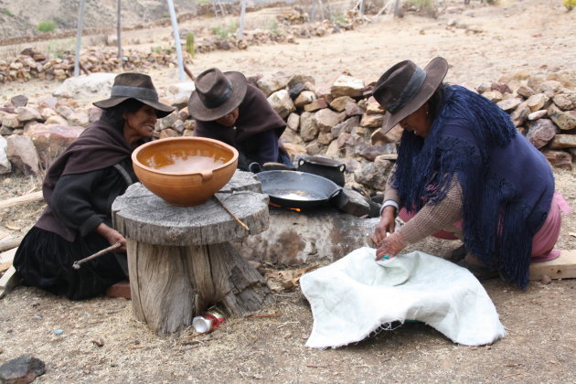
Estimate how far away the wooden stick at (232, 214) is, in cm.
243.7
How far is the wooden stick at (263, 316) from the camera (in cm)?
279.9
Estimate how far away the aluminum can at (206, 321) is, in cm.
270.7
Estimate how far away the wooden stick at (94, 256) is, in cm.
265.6
